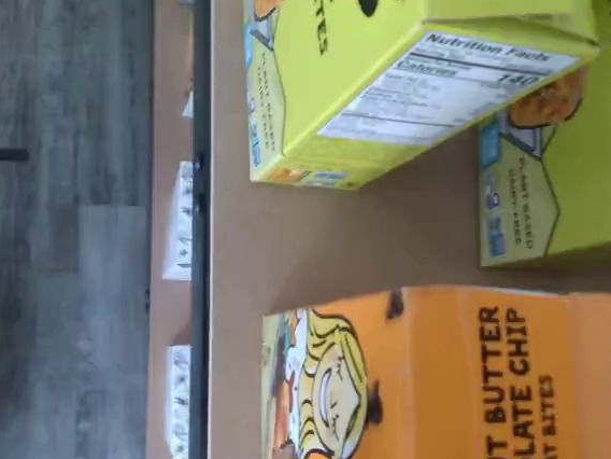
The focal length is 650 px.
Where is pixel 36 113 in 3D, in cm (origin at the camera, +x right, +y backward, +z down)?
(-39.3, -95.6, -16.8)

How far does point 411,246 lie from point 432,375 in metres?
0.169

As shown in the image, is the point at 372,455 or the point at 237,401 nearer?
the point at 372,455

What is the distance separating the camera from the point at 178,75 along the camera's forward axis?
37.39 inches

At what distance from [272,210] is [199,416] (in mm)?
93

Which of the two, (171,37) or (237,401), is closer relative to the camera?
(237,401)

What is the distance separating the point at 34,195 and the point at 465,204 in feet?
2.565

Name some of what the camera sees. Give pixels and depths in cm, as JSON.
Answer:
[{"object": "orange box", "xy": [440, 386], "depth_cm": 12.5}, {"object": "green box", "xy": [386, 84], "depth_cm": 17.0}]

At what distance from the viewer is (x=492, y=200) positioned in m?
0.292

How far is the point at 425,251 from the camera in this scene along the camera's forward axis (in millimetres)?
292

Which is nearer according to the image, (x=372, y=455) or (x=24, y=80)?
(x=372, y=455)

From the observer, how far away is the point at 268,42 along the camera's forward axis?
0.792 feet

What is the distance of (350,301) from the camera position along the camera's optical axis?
161 millimetres

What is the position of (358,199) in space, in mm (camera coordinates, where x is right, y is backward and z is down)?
(24, -287, -13)

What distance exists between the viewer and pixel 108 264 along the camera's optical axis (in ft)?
3.087

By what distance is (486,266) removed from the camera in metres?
0.296

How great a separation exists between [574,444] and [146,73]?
97.3 centimetres

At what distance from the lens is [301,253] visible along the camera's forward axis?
10.85 inches
